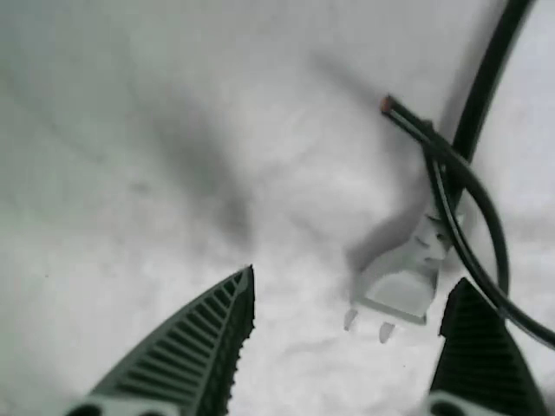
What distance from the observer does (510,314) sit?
0.347 ft

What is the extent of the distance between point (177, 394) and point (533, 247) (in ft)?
0.32

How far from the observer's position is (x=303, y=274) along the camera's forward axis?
0.12 metres

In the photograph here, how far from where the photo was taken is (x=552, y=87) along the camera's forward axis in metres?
0.08

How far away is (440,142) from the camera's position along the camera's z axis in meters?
0.09

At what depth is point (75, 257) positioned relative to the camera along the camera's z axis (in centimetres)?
14.0

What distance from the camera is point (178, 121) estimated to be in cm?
10.1

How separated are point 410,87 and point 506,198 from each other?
39mm

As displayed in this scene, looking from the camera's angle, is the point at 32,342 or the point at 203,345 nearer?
the point at 203,345

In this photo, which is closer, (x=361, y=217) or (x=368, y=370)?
(x=361, y=217)

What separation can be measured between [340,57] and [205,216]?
59 millimetres

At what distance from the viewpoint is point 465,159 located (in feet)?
0.30

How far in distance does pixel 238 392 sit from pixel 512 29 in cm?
16.8

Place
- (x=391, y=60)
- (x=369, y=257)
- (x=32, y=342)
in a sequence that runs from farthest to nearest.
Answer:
(x=32, y=342) > (x=369, y=257) > (x=391, y=60)

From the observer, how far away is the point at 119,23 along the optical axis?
9.0 centimetres

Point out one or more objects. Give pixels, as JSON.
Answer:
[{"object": "cord", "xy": [487, 77]}]

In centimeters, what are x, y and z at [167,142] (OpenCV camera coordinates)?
(-2.7, -1.7, 10.5)

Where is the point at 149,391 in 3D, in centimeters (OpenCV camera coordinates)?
(-2.5, 3.9, 8.1)
